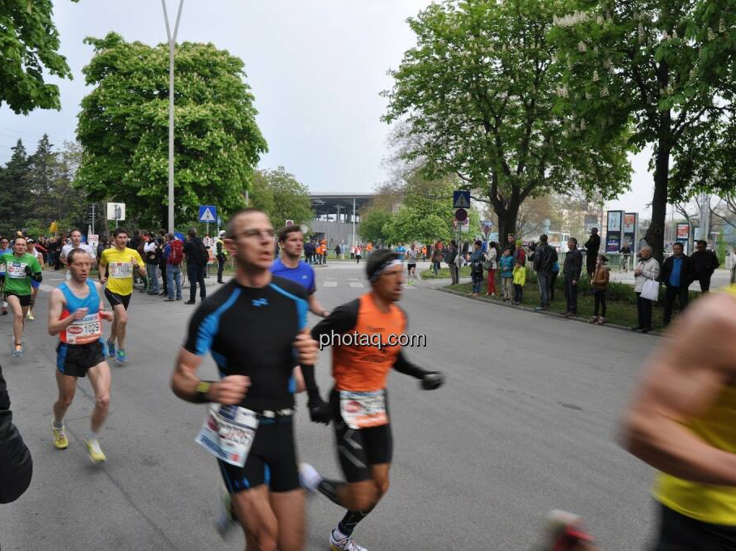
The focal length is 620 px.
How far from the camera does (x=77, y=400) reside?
713 cm

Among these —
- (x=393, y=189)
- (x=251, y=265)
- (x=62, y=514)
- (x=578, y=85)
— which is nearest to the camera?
(x=251, y=265)

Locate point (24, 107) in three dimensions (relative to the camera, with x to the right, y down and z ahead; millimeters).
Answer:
(-9247, -4539, 16862)

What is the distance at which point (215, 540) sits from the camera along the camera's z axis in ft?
12.5

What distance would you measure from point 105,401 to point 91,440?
0.35 m

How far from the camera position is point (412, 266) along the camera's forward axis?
1203 inches

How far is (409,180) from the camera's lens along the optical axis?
43.2 metres

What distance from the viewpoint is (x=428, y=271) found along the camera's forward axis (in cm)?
3971

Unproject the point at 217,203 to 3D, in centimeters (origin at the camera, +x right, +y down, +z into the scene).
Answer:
(-806, -384, 3322)

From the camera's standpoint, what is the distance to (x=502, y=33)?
21.8 meters

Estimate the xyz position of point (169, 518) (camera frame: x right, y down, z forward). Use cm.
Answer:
(-130, 159, 408)

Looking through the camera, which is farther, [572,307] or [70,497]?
[572,307]

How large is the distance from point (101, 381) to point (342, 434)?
283 centimetres

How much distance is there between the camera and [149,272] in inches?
802

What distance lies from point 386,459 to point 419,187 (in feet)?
151

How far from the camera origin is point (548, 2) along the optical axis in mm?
20793

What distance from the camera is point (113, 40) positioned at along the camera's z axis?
1294 inches

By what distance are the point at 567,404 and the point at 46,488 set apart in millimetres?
5300

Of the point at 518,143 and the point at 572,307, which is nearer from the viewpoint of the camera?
the point at 572,307

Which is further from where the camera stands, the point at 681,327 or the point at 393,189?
the point at 393,189

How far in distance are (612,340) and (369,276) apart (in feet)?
32.4

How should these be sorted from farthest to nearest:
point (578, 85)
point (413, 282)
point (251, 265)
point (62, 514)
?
1. point (413, 282)
2. point (578, 85)
3. point (62, 514)
4. point (251, 265)

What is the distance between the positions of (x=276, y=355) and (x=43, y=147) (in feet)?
275
